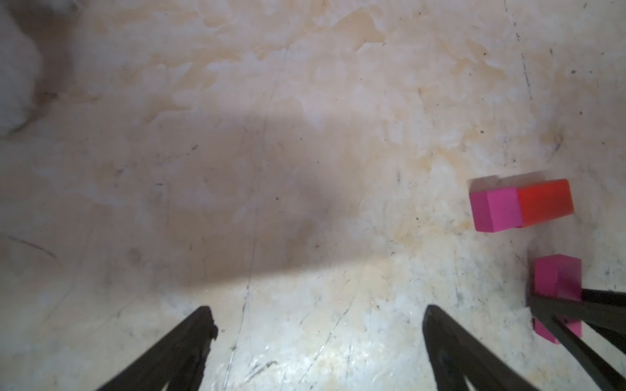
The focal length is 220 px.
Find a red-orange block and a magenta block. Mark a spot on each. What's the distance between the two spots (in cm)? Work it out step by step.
Red-orange block: pixel (546, 202), depth ~ 17.9 cm
Magenta block: pixel (496, 210), depth ~ 16.7 cm
Difference across the image ~ 5.2 cm
Depth difference = 17.9 - 16.7 = 1.2 cm
Total distance = sqrt(difference across the image**2 + depth difference**2) = sqrt(5.2**2 + 1.2**2) = 5.3 cm
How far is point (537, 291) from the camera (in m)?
0.184
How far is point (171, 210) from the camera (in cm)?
13.0
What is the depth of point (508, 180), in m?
0.191
